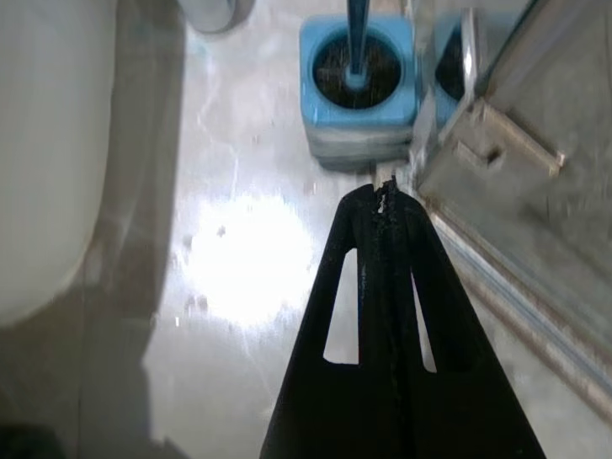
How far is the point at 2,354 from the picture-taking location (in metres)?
0.63

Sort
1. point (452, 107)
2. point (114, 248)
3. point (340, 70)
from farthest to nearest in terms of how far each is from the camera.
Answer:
point (114, 248) → point (340, 70) → point (452, 107)

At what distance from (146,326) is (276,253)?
170 millimetres

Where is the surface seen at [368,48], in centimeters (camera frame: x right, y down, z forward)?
(5.6, -16.3, 48.2)

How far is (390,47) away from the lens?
0.48m

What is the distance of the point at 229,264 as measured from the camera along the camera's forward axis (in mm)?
624

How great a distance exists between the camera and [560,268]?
0.58 metres

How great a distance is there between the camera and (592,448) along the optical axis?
0.57 metres

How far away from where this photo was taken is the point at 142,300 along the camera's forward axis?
2.052 feet

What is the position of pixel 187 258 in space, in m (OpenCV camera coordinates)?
(-0.138, 0.033, 0.629)

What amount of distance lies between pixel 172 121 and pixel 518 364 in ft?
1.62

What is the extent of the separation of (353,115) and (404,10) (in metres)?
0.19

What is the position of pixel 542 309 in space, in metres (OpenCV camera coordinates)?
(0.256, 0.086, 0.573)

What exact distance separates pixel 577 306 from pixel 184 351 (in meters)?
0.44

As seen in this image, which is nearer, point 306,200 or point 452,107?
point 452,107

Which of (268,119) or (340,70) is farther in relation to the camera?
(268,119)

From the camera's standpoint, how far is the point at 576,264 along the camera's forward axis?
583 millimetres

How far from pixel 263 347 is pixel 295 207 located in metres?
0.16

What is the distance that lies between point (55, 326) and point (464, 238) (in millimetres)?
479

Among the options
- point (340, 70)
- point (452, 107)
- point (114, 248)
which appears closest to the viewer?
point (452, 107)

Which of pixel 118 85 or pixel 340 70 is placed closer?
pixel 340 70

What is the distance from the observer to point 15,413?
2.019 ft

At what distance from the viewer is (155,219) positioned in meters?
0.64
